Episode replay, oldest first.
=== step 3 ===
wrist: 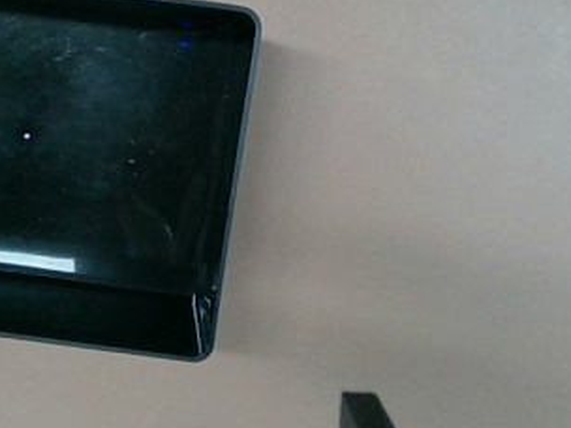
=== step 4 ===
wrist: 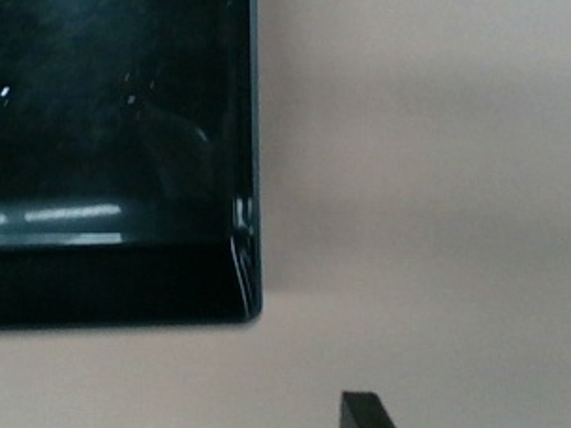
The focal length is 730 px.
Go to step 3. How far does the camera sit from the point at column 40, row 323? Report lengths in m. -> approximately 0.503 m
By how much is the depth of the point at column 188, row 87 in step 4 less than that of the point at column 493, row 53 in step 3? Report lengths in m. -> 0.108 m
